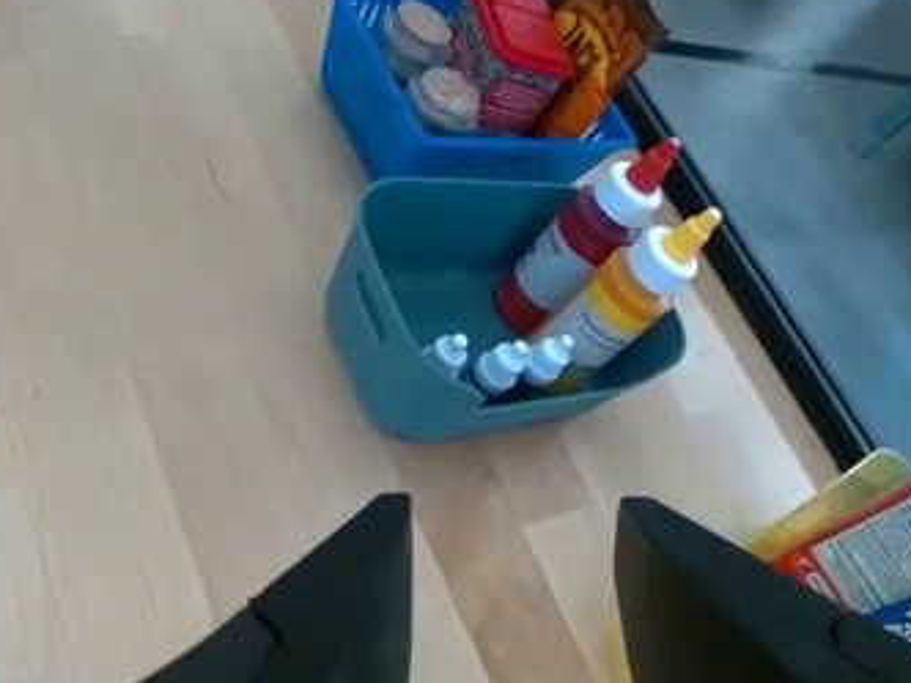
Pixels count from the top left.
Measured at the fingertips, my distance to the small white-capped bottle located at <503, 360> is 0.266 m.
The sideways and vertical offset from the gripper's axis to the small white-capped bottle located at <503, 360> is 0.015 m right and 0.066 m down.
